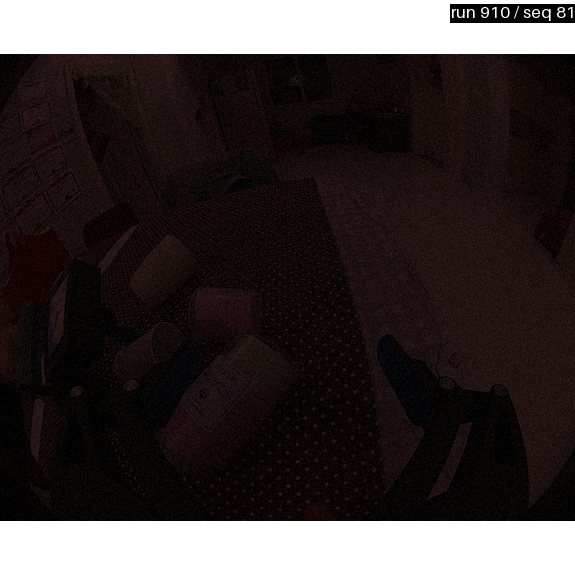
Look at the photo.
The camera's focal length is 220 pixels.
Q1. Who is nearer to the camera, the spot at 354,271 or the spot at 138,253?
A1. spot at 354,271

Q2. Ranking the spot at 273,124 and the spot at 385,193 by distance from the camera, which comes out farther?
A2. spot at 273,124

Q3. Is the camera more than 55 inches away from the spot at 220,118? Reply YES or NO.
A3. YES

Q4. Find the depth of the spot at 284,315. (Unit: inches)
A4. 10.3

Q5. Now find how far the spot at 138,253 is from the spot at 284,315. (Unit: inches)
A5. 17.5

